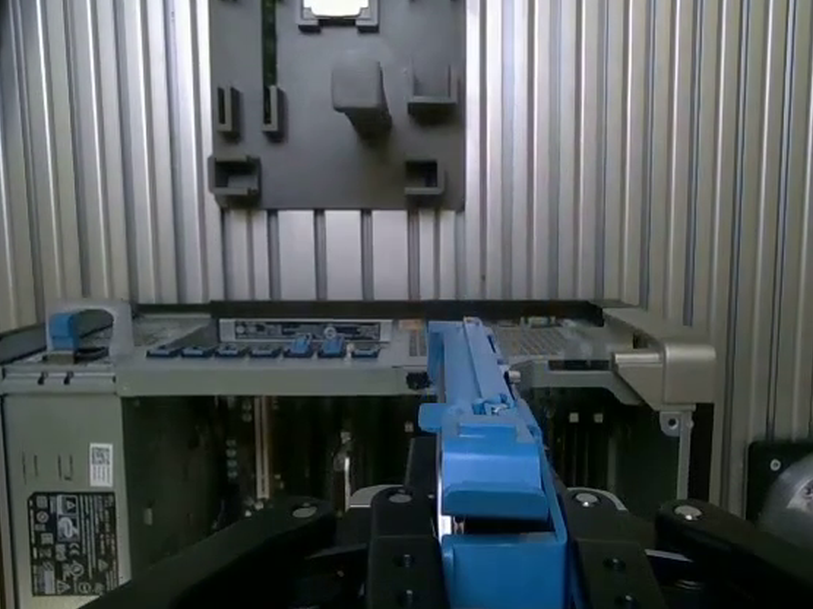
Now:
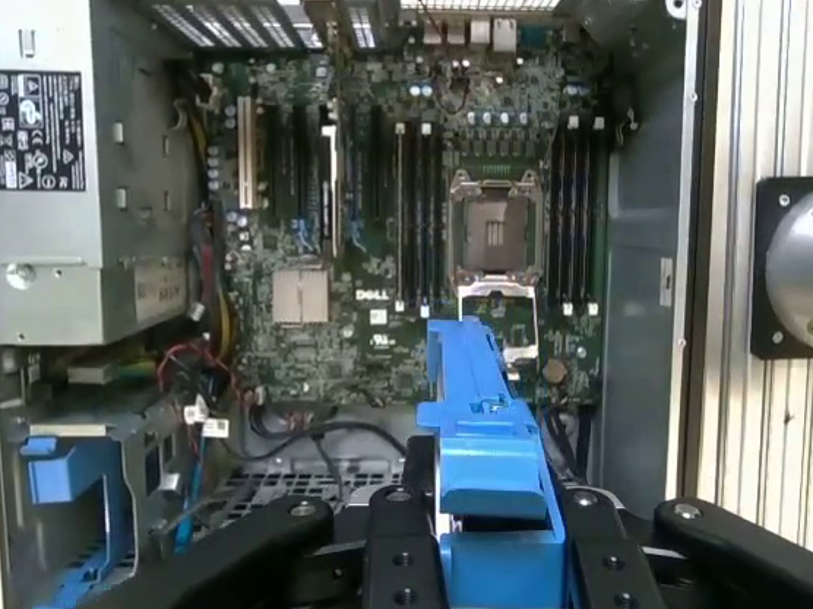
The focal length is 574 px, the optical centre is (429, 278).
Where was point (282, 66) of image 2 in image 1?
hidden
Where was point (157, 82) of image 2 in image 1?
[180, 424]
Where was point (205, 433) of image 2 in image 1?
out of view
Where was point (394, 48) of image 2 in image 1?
hidden
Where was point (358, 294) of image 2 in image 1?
hidden
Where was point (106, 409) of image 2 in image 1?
out of view
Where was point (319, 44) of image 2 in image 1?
hidden
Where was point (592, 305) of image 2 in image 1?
hidden
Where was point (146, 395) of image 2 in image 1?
out of view
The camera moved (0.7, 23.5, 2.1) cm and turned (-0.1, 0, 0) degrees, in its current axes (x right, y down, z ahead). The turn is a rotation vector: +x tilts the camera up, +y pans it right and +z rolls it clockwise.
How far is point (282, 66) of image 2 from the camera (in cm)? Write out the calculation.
In image 1: hidden, so can't triangulate
Estimated depth ≈ 45.2 cm
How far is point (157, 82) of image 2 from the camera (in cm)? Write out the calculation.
In image 1: (180, 424)
Lens distortion: small
Without the rotation = (180, 424) rotated by (0.1, 0, 0) degrees = (180, 423)
Parallax in y = 423 - 82 = 341 px
Pixels from centre = 423 - 278 = 145 px
Depth = (focal length · move down - pixels from centre · move ahead) / parallax = (574 · 23.5 - 145 · 2.1) / 341 = (13489 - 304.5) / 341 = 13184.5 / 341 = 38.7 cm
